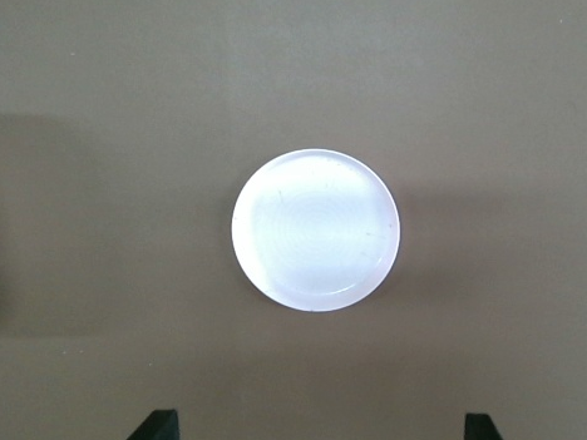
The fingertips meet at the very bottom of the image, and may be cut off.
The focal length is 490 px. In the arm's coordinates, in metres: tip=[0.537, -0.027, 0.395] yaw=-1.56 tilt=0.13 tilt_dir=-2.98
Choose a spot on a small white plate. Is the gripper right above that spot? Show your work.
Small white plate: pixel (315, 227)
Spot straight below the gripper: (339, 216)
Error right in the picture ~ -0.026 m
Error up in the picture ~ -0.013 m
Picture right, in the arm's axes = (cos(yaw), sin(yaw)) = (cos(-1.56), sin(-1.56)) = (0.011, -1.000)
Picture up, in the arm's axes = (-sin(yaw), cos(yaw)) = (1.000, 0.011)
Move = error right * picture right + error up * picture up = -0.026 * (0.011, -1.000) + (-0.013) * (1.000, 0.011) = (-0.013, 0.026) m
Target = tip + move = (0.537, -0.027) + (-0.013, 0.026) = (0.524, -0.001) m
Length of the move = sqrt((-0.013)**2 + 0.026**2) = 0.029 m
Lined up (within 0.02 m)? 0.029 >= 0.02, so no
